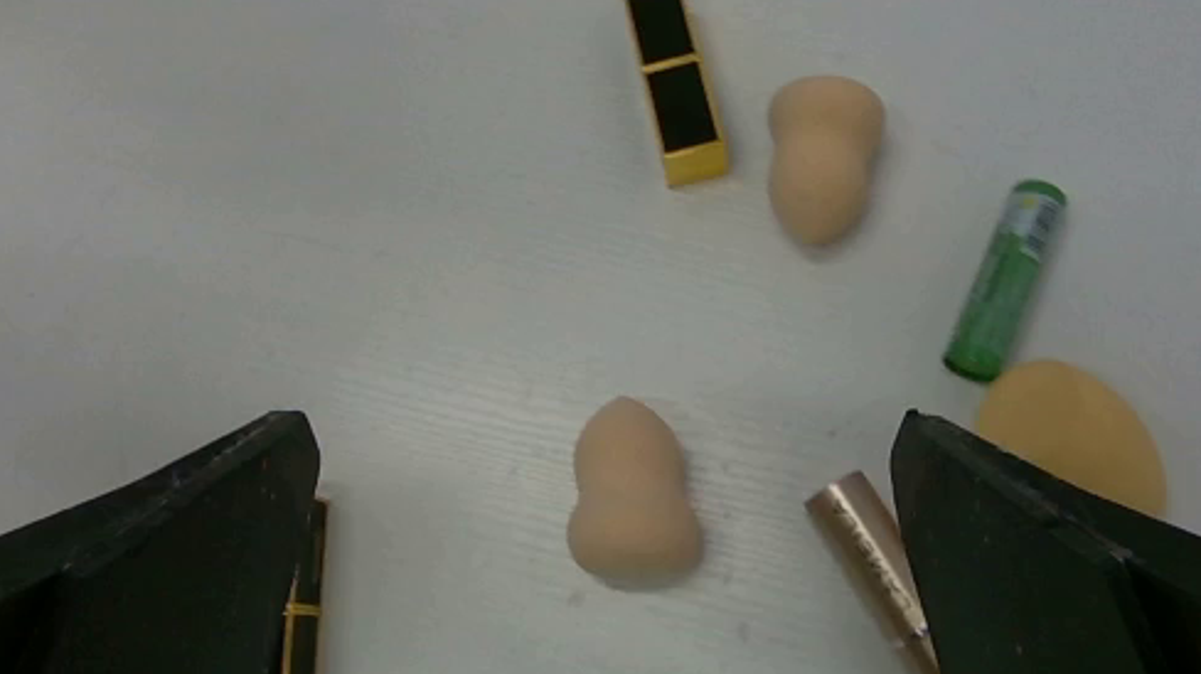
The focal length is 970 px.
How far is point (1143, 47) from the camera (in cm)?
33.8
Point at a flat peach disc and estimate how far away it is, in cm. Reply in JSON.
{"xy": [1061, 431], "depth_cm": 26.4}
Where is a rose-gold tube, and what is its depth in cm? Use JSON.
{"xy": [874, 552], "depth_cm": 27.8}
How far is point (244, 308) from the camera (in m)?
0.360
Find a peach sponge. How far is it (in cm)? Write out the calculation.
Position in the image: (631, 490)
Edge pixels: (630, 589), (648, 407)
Apparent size = sqrt((648 - 630)^2 + (589 - 407)^2) = 183 px
Real size: about 5.4 cm
Depth = focal length * real size / apparent size = 970 * 5.4 / 183 = 28.6 cm
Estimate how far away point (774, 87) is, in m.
0.356
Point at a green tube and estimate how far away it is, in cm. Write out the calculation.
Position in the image: (1000, 279)
Edge pixels: (969, 377), (1048, 183)
Apparent size = sqrt((1048 - 969)^2 + (377 - 183)^2) = 209 px
Real size: about 6.8 cm
Depth = focal length * real size / apparent size = 970 * 6.8 / 209 = 31.6 cm
